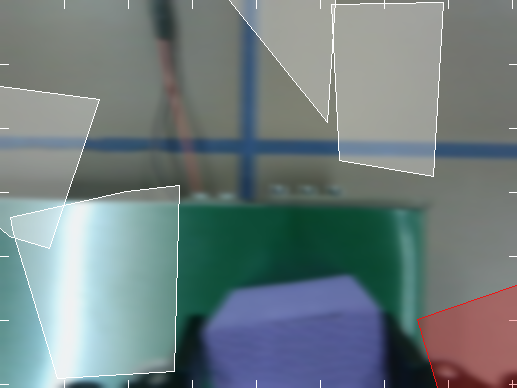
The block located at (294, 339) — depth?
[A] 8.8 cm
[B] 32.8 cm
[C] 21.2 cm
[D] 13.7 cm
[D]
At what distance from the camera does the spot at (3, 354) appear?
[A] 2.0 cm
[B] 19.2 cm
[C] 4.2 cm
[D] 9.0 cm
[B]
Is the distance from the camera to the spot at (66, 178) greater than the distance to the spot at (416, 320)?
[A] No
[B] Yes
[B]
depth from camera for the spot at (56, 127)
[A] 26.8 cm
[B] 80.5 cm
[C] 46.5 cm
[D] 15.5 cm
[A]
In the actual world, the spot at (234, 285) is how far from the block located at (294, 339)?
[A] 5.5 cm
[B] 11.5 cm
[A]
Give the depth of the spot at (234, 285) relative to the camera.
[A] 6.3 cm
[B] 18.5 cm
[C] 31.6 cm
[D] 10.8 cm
[B]
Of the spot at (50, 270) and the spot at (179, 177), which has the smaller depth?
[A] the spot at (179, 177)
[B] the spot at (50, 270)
[B]
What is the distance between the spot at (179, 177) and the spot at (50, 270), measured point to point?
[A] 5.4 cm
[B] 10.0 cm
[B]
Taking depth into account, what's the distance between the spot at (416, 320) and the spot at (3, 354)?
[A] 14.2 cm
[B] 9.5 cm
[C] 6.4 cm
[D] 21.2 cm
[D]
